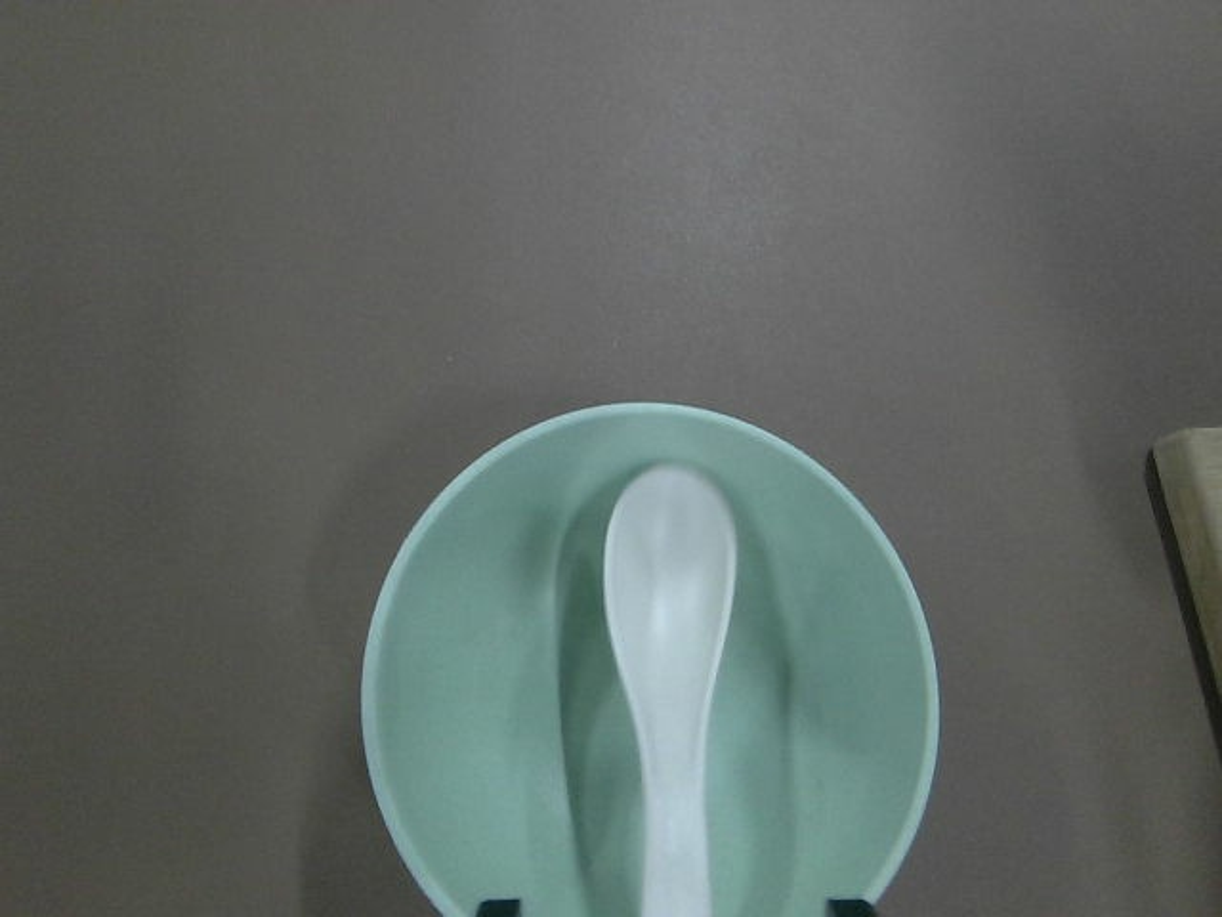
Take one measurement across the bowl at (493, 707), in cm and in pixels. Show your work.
Real size ≈ 13.4 cm
Opposite edges: (365, 660), (932, 660)
Apparent size = 932 - 365 = 567 px
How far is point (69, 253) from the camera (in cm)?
27.1
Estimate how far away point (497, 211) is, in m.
0.297
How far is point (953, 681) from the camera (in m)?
0.273
